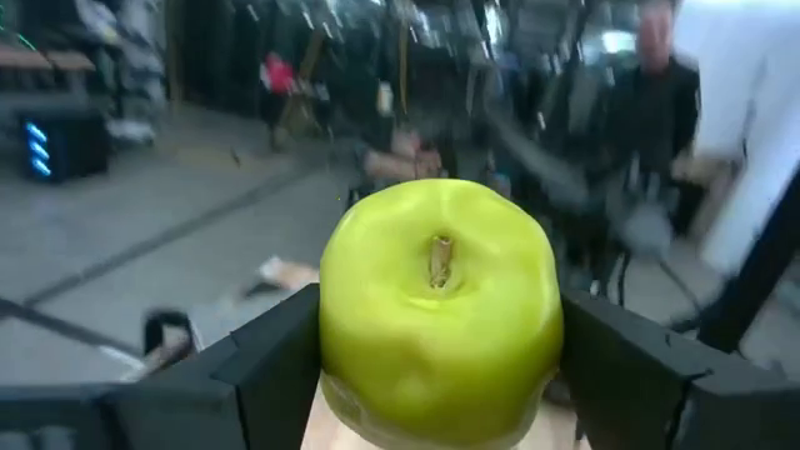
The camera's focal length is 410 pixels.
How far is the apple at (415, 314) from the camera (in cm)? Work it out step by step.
Actual size ≈ 5.6 cm
Opposite edges: (320, 314), (561, 314)
Apparent size = 561 - 320 = 241 px
Distance from the camera = focal length * actual size / apparent size = 410 * 5.6 / 241 = 9.5 cm
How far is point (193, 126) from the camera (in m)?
4.90
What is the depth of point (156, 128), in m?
4.65
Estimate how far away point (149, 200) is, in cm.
301.8
